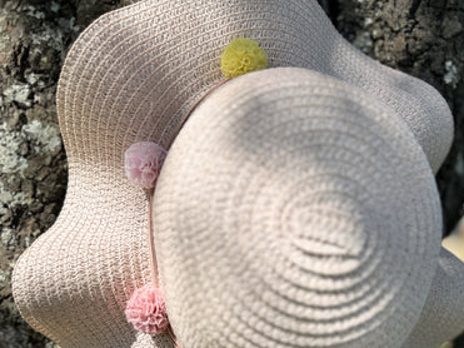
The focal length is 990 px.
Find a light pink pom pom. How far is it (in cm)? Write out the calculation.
Location: (144, 163)
Edge pixels: (140, 187), (146, 142)
Apparent size = √((146 − 140)² + (187 − 142)²) = 45 px
Actual size ≈ 2.7 cm
Distance from the camera = focal length × actual size / apparent size = 990 × 2.7 / 45 = 59.4 cm
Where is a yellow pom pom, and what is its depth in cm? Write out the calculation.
Location: (243, 58)
Edge pixels: (220, 63), (264, 53)
Apparent size = √((264 − 220)² + (63 − 53)²) = 45 px
Actual size ≈ 2.6 cm
Distance from the camera = focal length × actual size / apparent size = 990 × 2.6 / 45 = 57.2 cm
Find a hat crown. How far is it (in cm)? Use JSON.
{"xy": [294, 233], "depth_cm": 51.3}
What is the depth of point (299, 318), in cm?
52.3
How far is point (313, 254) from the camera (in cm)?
51.6
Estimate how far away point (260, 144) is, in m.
0.519
